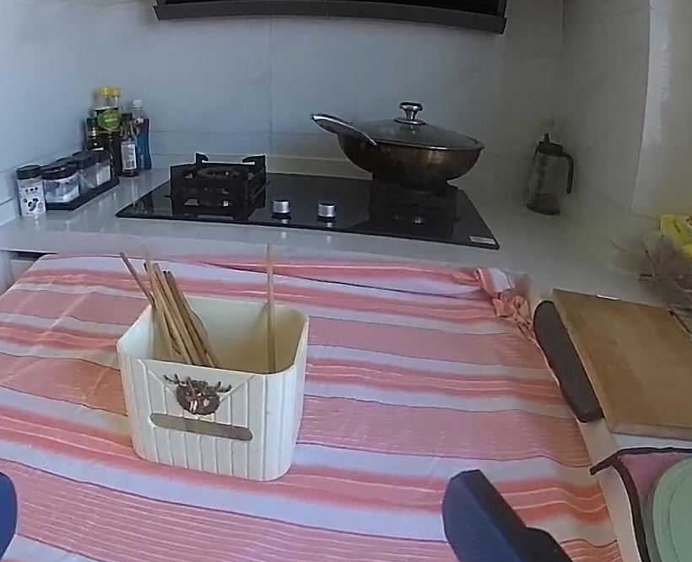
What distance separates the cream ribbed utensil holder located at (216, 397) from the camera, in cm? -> 41.4
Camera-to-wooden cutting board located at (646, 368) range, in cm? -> 55.5
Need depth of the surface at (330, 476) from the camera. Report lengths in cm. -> 46.9
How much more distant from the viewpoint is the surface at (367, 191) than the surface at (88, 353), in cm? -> 60.7
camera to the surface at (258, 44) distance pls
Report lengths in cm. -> 126.8
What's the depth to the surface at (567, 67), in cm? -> 117.7
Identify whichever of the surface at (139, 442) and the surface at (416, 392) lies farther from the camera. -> surface at (416, 392)
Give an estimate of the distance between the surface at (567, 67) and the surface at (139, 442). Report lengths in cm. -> 128.3
